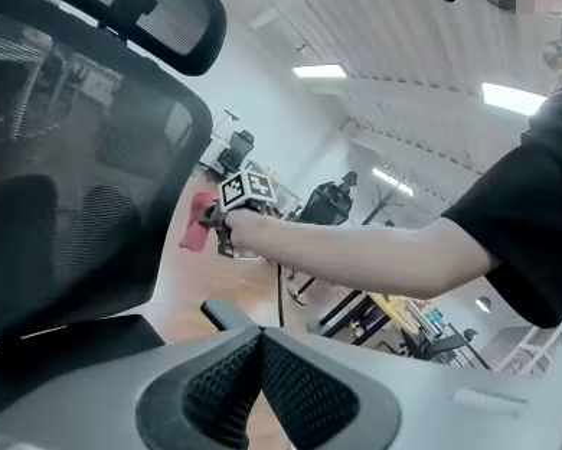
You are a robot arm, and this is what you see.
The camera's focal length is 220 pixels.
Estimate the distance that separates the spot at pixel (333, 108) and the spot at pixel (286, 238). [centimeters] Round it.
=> Best guess: 492 centimeters.
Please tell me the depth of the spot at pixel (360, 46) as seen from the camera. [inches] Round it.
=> Roughly 96 inches from the viewpoint.
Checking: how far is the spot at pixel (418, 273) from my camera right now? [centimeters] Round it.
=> It's 25 centimeters away.
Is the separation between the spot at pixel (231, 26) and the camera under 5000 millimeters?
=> yep
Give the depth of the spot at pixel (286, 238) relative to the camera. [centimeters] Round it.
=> It's roughly 32 centimeters from the lens.
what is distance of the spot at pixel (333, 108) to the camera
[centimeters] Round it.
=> 438 centimeters from the camera.
